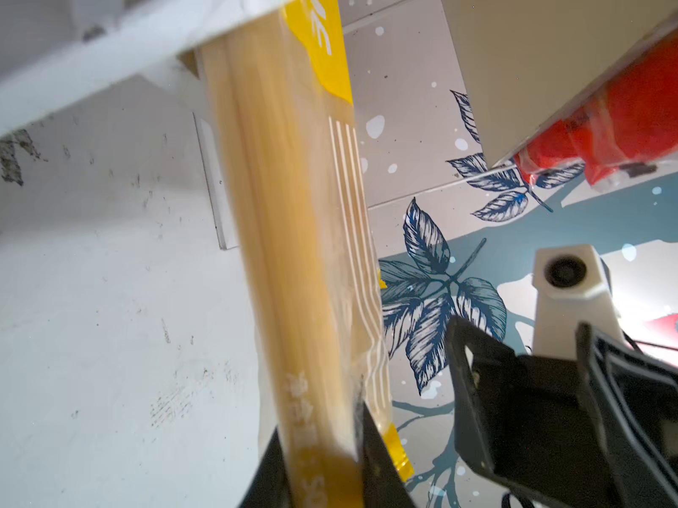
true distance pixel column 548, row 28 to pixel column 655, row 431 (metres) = 0.201
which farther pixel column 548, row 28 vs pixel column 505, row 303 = pixel column 505, row 303
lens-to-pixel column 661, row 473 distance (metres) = 0.107
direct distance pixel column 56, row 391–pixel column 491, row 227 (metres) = 0.522
